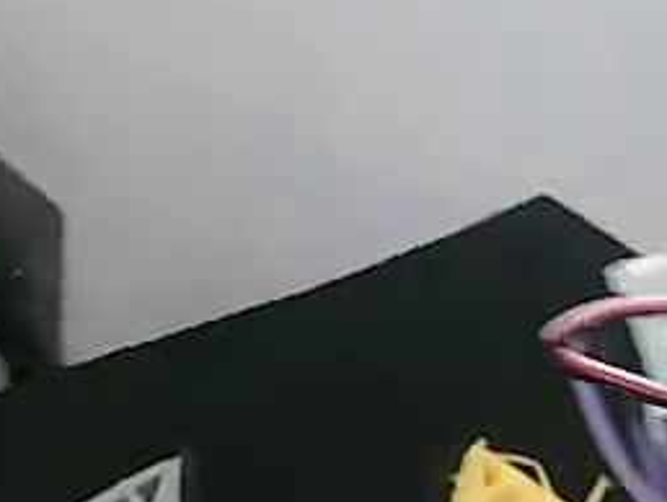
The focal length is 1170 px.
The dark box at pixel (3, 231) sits 141.2 cm from the camera.
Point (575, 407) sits 57.4 cm from the camera.
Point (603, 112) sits 69.9 cm from the camera.
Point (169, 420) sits 52.7 cm from the camera.
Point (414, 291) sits 62.9 cm from the camera.
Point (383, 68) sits 81.9 cm from the camera.
